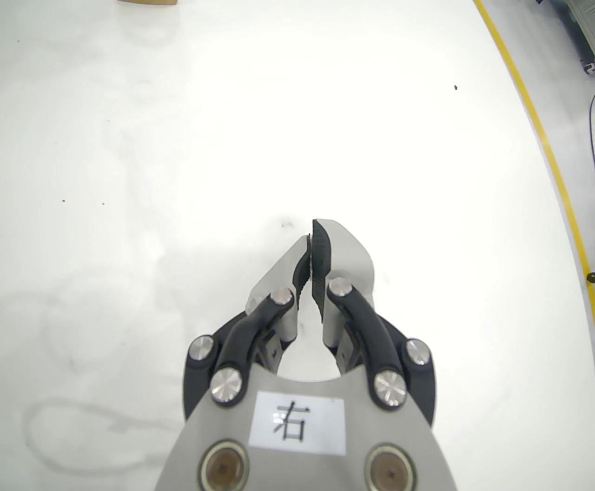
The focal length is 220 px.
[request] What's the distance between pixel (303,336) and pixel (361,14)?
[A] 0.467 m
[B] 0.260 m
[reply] B
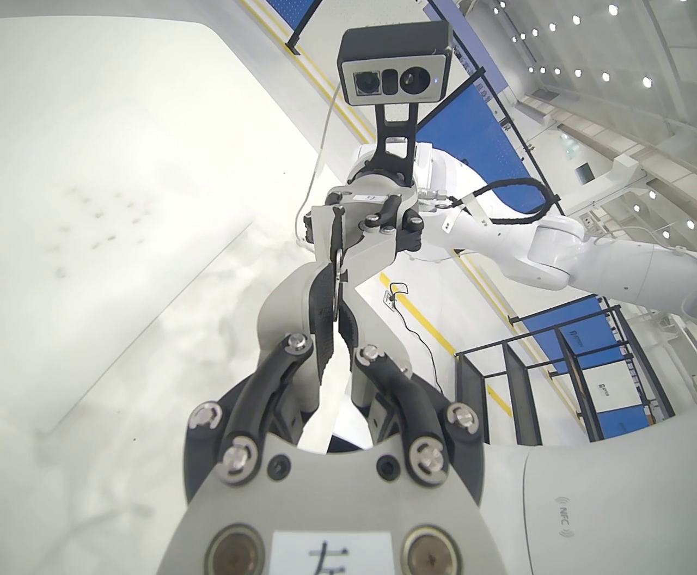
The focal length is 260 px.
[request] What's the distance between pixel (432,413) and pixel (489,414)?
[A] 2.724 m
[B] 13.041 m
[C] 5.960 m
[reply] A
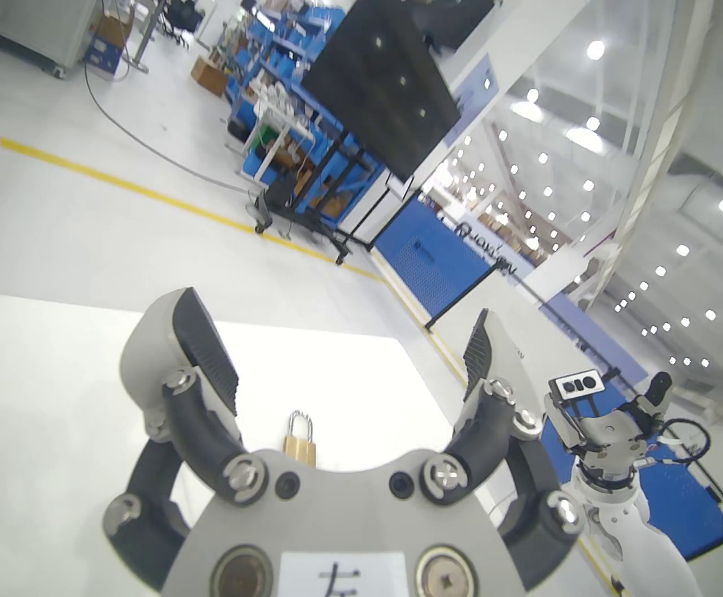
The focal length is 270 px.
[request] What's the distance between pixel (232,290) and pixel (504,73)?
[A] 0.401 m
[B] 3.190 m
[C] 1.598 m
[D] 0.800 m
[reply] B
